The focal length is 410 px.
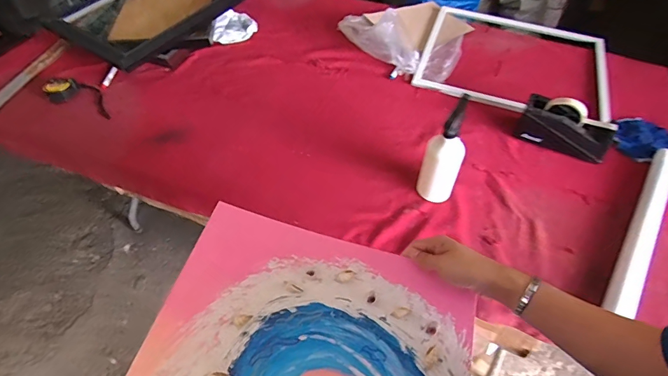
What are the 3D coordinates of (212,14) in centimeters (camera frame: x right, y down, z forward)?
(-36.2, -51.7, 119.5)

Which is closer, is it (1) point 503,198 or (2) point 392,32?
(1) point 503,198

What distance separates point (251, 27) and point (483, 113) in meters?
0.743

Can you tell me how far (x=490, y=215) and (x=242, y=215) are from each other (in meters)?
0.536

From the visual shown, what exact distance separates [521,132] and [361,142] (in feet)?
1.275

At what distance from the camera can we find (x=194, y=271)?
0.552m

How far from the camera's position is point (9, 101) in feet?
3.498

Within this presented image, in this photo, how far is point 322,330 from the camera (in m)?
0.537

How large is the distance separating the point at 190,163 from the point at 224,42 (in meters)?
0.471

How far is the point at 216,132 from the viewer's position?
0.997 meters

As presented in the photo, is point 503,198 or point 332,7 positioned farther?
point 332,7

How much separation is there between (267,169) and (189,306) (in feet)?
1.496

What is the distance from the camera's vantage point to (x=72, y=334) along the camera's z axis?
1452 mm

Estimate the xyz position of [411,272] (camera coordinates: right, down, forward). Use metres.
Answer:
(0.111, 0.120, 0.579)

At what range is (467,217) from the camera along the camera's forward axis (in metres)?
0.859

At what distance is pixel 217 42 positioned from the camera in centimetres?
120.0

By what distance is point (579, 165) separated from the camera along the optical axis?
929mm

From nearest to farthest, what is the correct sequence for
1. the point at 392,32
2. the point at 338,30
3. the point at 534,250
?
the point at 534,250 → the point at 392,32 → the point at 338,30

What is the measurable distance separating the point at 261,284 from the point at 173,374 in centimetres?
14.4

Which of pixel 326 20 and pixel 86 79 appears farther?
pixel 326 20

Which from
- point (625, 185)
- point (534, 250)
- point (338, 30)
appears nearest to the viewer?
point (534, 250)

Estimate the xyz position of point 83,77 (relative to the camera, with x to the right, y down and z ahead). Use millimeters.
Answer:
(-691, -303, 1117)

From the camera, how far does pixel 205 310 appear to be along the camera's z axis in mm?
529
